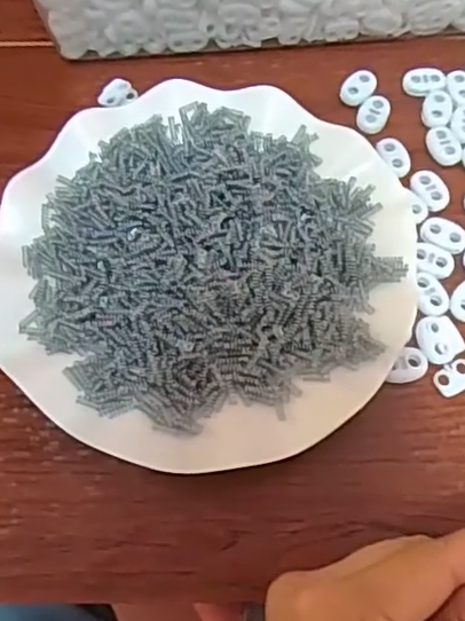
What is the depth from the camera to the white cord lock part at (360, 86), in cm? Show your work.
Edges: (341, 101), (374, 74)
Physical size across the view ~ 2.3 cm
Size in pixels = sqrt((374 - 341)**2 + (101 - 74)**2) = 43 px
Focal length ~ 650 px
Depth = focal length * physical size / size in pixels = 650 * 2.3 / 43 = 34.8 cm
